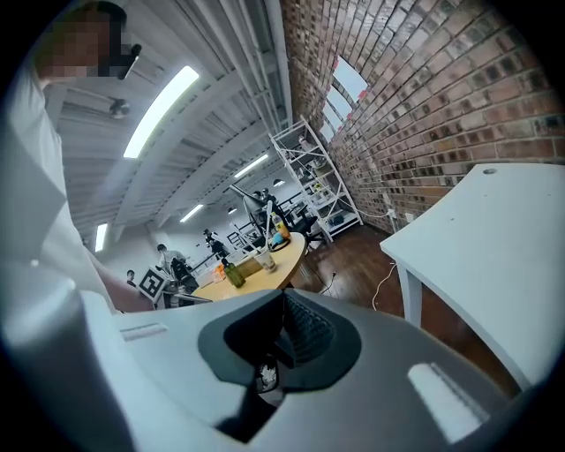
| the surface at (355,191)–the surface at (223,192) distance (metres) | 4.1 |
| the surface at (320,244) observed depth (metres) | 2.3 |
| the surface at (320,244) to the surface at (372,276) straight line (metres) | 1.3 |
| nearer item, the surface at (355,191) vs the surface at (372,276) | surface at (372,276) |
